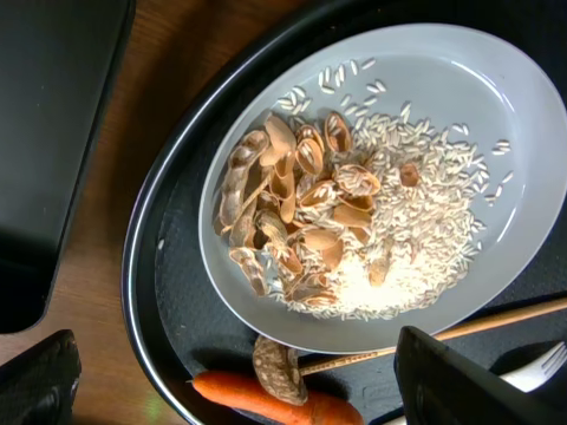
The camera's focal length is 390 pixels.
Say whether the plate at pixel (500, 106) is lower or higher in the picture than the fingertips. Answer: In the picture, the plate at pixel (500, 106) appears higher than the fingertips.
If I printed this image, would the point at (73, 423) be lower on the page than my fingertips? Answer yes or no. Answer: Yes.
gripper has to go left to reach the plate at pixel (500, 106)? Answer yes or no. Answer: no
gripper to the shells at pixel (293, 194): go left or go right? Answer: right
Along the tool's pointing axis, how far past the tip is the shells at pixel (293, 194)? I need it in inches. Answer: Around 4 inches forward.
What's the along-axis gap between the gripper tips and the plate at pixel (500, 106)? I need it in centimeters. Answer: Still 12 centimeters.
